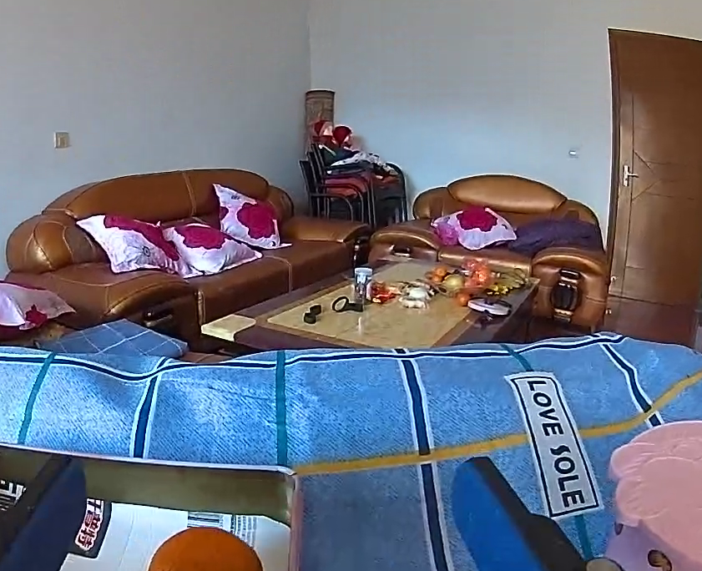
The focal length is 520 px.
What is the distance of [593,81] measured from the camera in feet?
11.570

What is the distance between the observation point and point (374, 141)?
430.5cm

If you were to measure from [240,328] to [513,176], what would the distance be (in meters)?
2.844

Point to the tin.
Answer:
(110, 455)

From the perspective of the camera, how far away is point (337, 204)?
3.913 metres

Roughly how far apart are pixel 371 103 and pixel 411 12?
0.902 m

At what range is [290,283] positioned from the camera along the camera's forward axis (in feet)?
8.921

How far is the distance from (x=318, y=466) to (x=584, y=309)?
2952 mm

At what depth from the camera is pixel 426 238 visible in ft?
10.815

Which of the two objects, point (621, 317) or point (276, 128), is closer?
point (621, 317)

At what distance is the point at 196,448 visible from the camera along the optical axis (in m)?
0.262

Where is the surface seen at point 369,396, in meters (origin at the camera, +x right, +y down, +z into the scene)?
(0.011, 0.063, 0.290)

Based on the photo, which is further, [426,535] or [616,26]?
[616,26]

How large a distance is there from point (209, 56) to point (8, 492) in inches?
142.90

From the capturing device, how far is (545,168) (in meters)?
3.805

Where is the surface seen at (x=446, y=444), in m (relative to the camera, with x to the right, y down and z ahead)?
(0.054, 0.086, 0.270)

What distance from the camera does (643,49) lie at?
3.298 meters

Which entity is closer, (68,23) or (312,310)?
(312,310)
